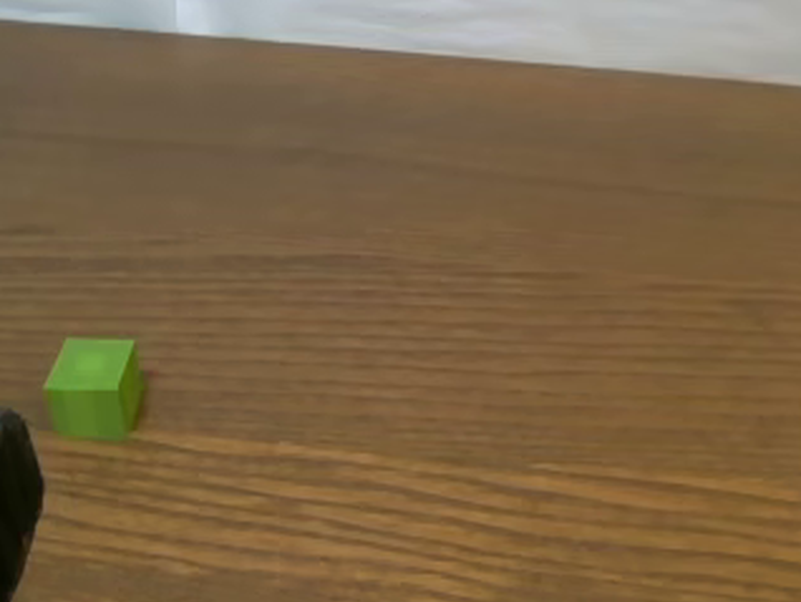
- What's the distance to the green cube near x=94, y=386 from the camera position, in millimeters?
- 299 mm
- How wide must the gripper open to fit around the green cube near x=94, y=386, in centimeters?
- 3.4 cm
